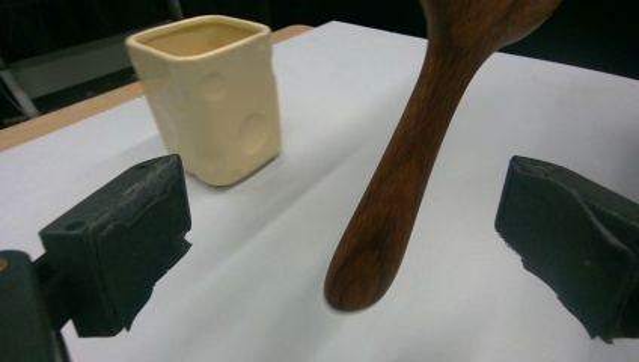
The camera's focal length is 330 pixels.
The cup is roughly 9.9 cm across.
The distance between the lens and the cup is 19.9 cm.
